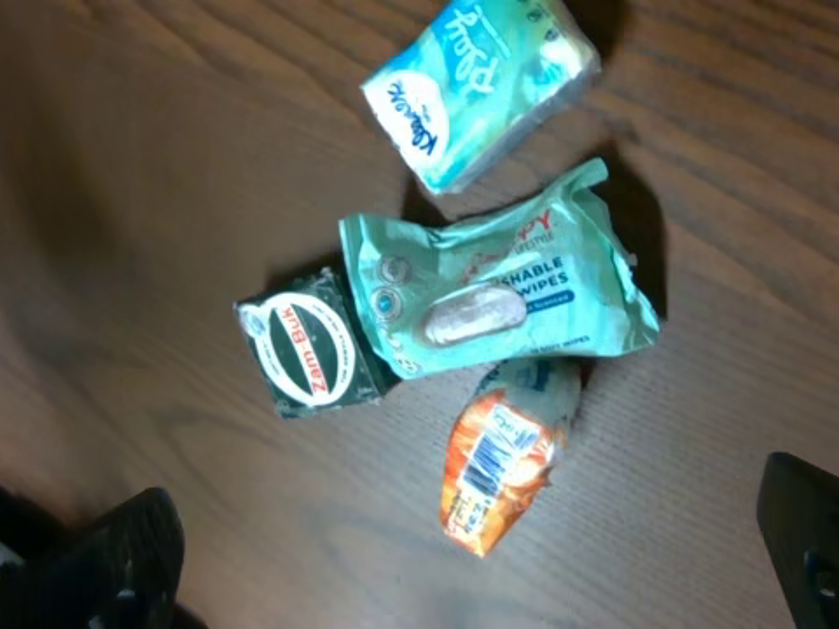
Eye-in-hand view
To reach the barcode, the hand has to go right.
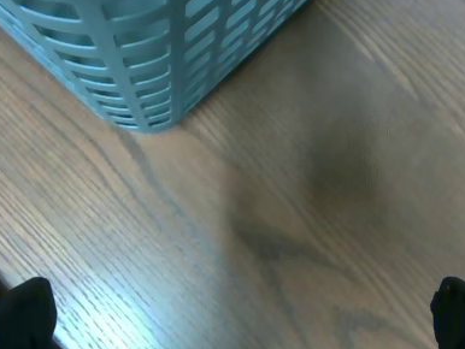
To reach the basket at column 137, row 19, the hand has to go left.
